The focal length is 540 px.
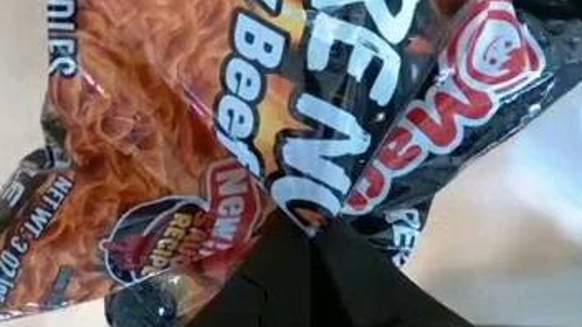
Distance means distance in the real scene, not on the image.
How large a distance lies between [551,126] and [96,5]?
0.279 metres

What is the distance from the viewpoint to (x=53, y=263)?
113 millimetres

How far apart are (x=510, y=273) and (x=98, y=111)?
0.325 m

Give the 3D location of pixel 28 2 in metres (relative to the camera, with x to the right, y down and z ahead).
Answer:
(-0.087, -0.054, 0.169)

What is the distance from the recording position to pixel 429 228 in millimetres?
323

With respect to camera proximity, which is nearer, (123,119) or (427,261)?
(123,119)

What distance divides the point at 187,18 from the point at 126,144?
3.0 centimetres

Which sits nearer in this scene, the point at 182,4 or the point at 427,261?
the point at 182,4

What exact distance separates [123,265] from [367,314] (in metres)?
0.064

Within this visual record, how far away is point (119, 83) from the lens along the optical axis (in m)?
0.104

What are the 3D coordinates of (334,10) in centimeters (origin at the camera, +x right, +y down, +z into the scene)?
(0.7, -2.6, 9.0)

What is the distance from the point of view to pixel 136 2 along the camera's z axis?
0.317 feet

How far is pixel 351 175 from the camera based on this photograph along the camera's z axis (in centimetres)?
9.4

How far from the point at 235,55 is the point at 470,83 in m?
0.041

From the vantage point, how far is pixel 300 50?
0.297 feet

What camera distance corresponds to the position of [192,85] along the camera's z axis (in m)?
0.095

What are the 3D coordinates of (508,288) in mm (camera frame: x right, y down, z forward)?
(133, 76, 345)

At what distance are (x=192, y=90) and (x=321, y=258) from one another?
1.49 inches

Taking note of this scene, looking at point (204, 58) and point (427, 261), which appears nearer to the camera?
point (204, 58)

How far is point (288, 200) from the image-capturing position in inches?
3.76

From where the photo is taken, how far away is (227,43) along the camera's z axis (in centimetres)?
9.3
